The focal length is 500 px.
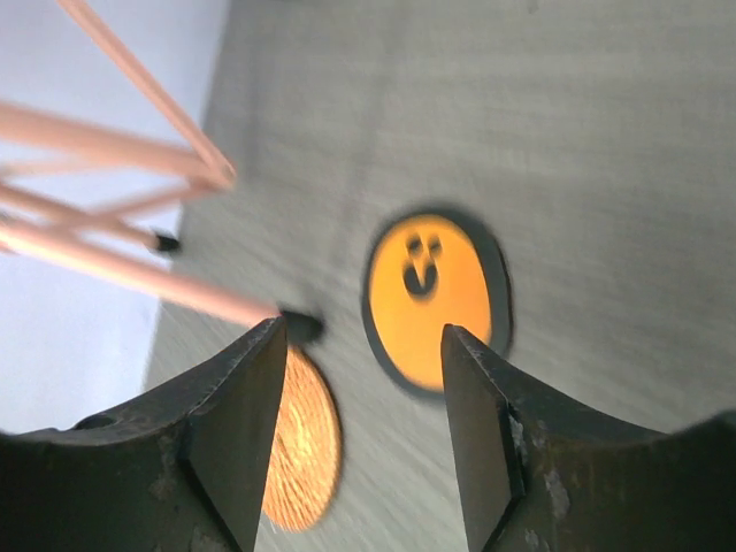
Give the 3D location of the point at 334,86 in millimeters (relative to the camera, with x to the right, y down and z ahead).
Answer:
(-20, -110, 290)

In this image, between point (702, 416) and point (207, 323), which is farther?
point (207, 323)

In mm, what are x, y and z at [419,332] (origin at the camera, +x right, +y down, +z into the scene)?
(23, 25, 221)

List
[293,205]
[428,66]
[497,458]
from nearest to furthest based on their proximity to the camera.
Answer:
[497,458] → [428,66] → [293,205]

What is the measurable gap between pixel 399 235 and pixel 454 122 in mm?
56

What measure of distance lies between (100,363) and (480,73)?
48.2 cm

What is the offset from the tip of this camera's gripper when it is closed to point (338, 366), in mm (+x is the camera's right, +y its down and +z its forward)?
(-13, 30, 113)

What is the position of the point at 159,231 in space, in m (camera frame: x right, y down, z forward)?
(-0.181, -0.038, 0.431)

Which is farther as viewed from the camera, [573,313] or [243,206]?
[243,206]

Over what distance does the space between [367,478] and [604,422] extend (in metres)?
0.185

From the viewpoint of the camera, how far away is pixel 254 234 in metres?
0.343

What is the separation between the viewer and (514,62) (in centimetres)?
19.9

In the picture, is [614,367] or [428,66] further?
[428,66]

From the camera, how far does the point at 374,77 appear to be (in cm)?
26.3

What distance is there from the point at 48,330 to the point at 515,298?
0.465 m

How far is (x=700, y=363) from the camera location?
14.2cm

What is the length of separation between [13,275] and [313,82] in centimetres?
33.6

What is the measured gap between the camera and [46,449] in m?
0.043

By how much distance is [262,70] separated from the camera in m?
0.356

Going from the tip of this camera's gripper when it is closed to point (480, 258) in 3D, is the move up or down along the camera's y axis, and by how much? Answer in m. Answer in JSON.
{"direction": "up", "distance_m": 0.025}

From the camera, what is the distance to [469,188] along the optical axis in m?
0.210

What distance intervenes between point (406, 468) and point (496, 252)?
0.104 meters

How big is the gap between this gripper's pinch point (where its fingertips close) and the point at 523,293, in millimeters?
72

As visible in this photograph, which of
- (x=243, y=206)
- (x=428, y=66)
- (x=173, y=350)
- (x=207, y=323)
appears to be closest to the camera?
(x=428, y=66)

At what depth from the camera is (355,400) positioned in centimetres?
25.0

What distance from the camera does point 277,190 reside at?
0.326 metres

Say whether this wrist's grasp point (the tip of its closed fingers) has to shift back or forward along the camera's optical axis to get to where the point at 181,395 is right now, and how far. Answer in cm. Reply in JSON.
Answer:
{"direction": "back", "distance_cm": 6.0}
